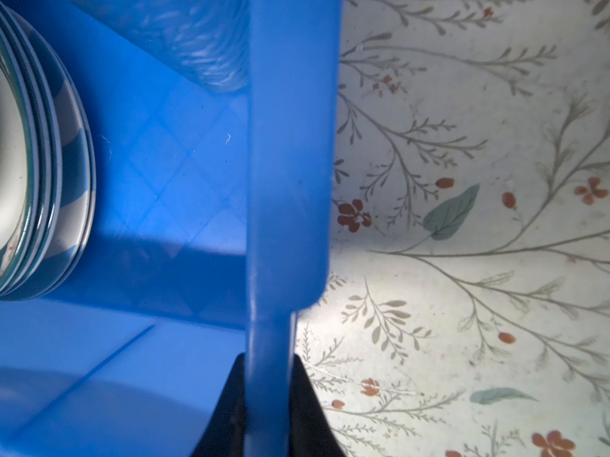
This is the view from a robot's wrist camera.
alignment offset from the tool axis to the stacked plates at (x=47, y=178) ... Left 124 mm, up 43 mm
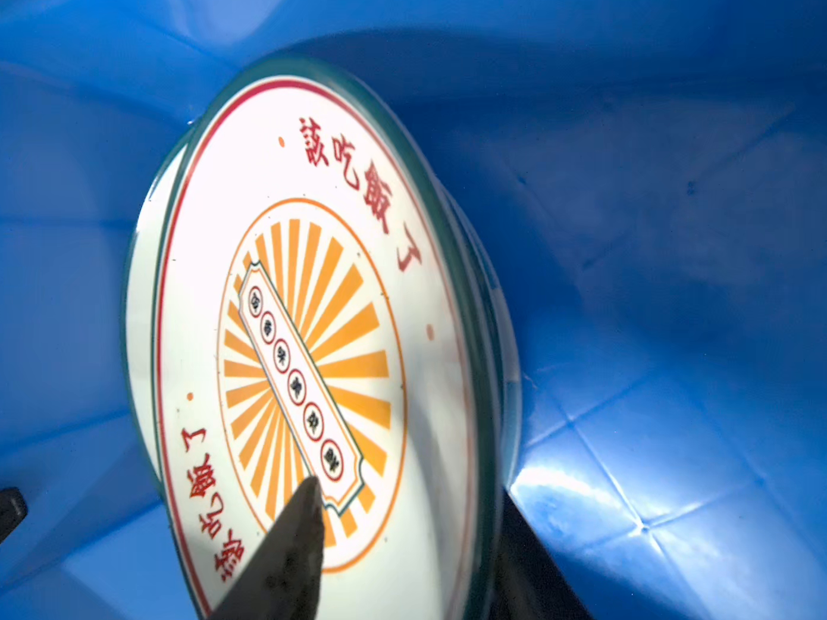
alignment offset from the tool axis to the orange-sunburst plate at (x=296, y=306) ... Left 35 mm, up 15 mm
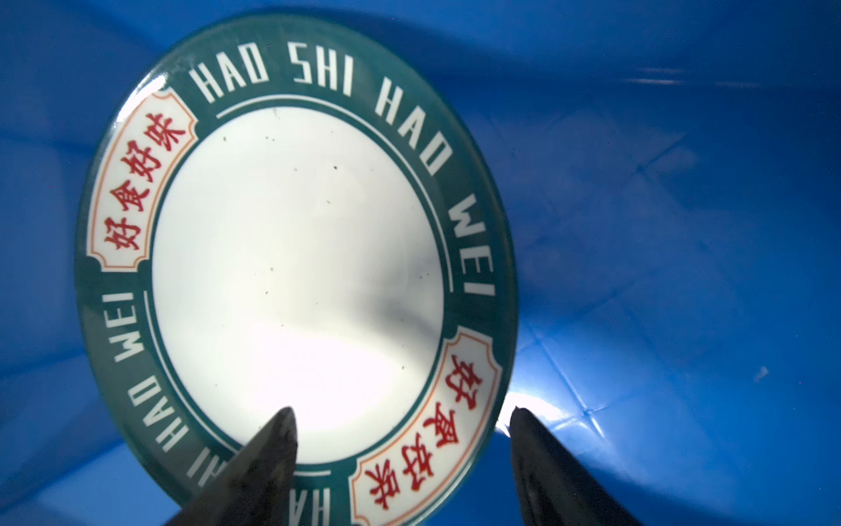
alignment offset from the tool axis to the green lettered plate at (x=296, y=273) ... Left 47 mm, up 22 mm
